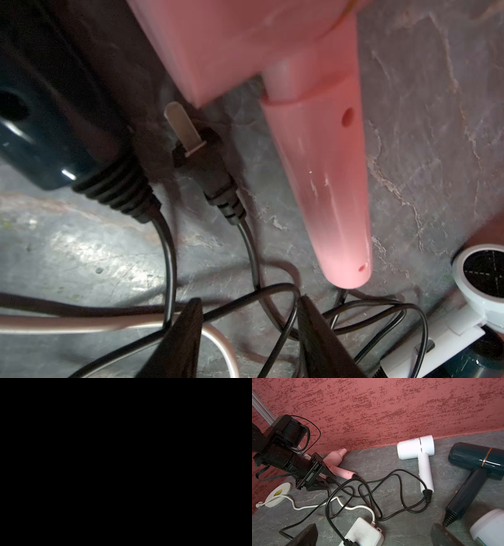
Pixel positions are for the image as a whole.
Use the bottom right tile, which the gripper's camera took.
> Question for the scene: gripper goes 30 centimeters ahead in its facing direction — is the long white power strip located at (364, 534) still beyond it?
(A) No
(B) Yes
A
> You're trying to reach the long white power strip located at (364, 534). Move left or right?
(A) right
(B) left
B
